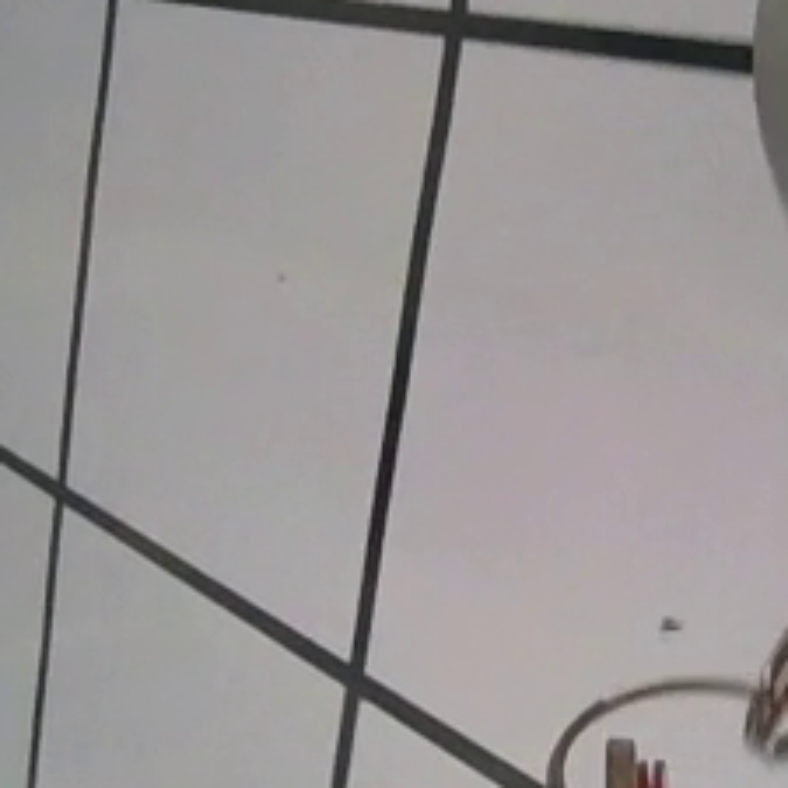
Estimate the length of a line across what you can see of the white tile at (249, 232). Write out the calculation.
Real span ≈ 9.4 cm
Opposite edges: (199, 561), (282, 22)
Apparent span = √((282 - 199)² + (561 - 22)²) = 545 px
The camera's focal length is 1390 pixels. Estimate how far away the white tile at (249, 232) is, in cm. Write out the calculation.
Depth = focal length · real span / apparent span = 1390 · 9.4 / 545 = 24.0 cm
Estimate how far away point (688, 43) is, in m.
0.169
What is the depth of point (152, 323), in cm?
25.5
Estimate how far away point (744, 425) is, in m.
0.165
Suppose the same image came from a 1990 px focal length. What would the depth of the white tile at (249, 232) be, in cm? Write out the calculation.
Depth = focal length · real span / apparent span = 1990 · 9.4 / 545 = 34.3 cm
